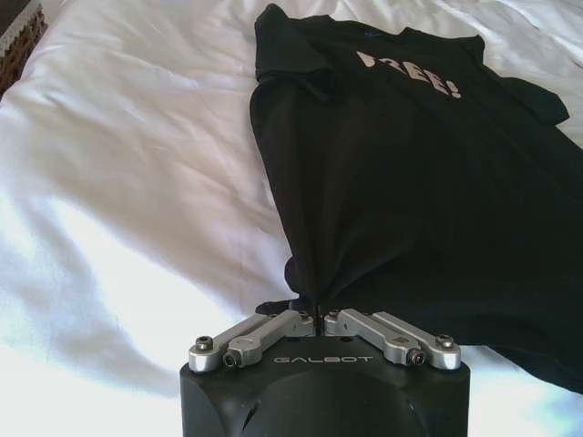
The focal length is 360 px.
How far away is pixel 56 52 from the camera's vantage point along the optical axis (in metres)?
0.335

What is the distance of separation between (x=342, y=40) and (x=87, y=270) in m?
0.507

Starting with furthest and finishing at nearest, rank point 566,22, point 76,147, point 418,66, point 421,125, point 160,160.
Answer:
point 566,22 → point 418,66 → point 421,125 → point 160,160 → point 76,147

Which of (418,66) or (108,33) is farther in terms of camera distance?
(418,66)

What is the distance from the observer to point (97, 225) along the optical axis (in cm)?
23.0

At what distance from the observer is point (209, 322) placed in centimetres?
21.6

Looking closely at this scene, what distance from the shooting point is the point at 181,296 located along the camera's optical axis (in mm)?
222

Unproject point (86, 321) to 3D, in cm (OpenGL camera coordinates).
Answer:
(-11.2, -5.4, -19.4)

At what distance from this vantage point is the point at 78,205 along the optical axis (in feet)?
0.764

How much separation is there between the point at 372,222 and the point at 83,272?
0.718 feet

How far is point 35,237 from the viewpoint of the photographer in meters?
0.209

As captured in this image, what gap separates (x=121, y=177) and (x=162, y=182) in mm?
29

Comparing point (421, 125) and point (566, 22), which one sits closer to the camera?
point (421, 125)

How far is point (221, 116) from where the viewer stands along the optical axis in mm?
367

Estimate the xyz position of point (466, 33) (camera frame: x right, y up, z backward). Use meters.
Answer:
(0.398, 0.435, -0.813)

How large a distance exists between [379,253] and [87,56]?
12.94 inches

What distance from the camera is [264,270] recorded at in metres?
0.259

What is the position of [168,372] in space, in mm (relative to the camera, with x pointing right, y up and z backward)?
(-69, -83, -198)

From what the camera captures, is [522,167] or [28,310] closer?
[28,310]

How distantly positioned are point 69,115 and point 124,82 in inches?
2.92

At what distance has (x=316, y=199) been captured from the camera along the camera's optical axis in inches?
12.51

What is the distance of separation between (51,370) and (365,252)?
21.5cm

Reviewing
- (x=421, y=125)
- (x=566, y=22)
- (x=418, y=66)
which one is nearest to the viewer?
(x=421, y=125)
